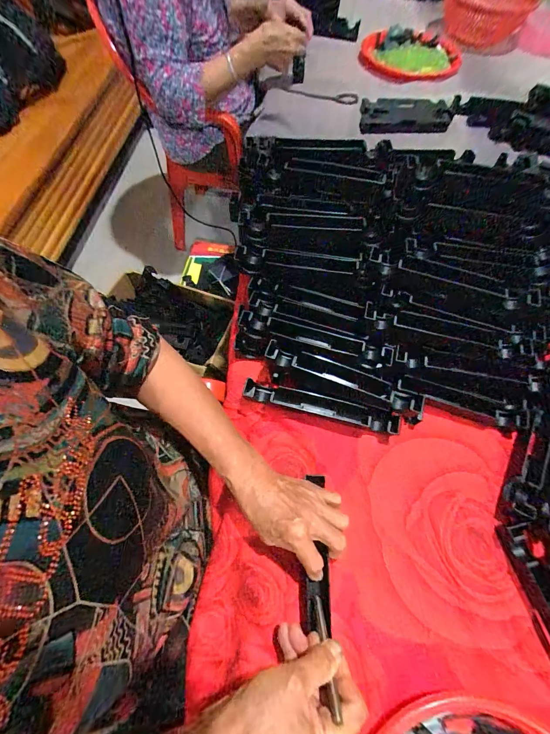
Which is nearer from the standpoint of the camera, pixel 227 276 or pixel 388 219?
pixel 388 219

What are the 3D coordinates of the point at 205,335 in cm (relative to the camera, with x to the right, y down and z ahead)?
(-18.6, -8.3, 84.2)

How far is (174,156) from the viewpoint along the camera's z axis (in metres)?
0.99

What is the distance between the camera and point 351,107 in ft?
2.53

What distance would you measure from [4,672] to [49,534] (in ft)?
0.20

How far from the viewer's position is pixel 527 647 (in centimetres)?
32.1

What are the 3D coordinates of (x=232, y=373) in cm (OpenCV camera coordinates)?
(-5.8, 0.9, 42.5)

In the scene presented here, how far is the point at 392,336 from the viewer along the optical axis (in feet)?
1.27

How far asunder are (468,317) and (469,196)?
13.9 centimetres

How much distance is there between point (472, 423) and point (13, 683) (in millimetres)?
468

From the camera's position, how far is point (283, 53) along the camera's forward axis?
0.73 meters

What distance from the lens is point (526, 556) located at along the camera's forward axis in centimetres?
33.7

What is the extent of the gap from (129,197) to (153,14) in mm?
778

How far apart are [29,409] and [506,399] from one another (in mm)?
491

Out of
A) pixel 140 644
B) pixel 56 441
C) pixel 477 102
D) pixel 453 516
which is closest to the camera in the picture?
pixel 56 441

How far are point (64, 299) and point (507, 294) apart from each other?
44.7cm

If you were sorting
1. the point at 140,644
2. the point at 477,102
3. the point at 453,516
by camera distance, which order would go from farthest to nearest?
1. the point at 477,102
2. the point at 453,516
3. the point at 140,644

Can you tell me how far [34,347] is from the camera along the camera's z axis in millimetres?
192

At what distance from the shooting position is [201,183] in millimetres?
1046

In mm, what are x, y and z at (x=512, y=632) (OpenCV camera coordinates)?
(245, 273, 325)

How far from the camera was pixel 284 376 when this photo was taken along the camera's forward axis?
40.7cm

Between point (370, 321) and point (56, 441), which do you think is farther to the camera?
point (370, 321)

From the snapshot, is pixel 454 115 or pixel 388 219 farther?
pixel 454 115
